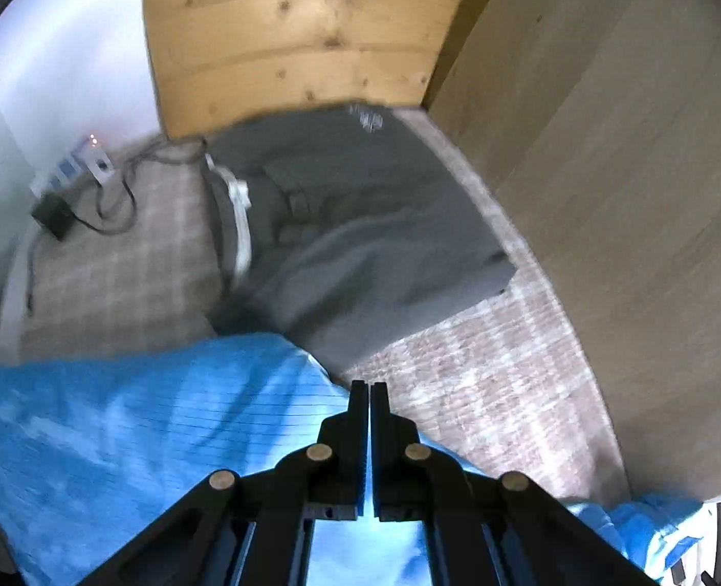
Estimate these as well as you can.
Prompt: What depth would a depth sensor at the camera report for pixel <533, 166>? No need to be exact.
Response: It's about 0.23 m away.

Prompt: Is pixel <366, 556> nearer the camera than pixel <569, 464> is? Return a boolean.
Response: True

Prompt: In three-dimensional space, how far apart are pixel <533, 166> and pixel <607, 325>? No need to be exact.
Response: Straight line: 0.15 m.

